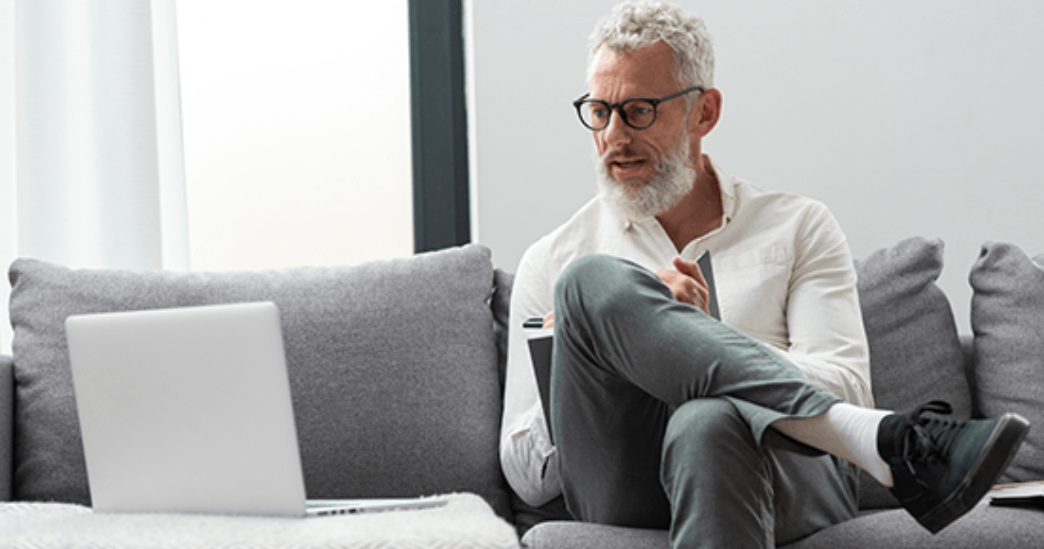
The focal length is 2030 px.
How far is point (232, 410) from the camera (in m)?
1.984
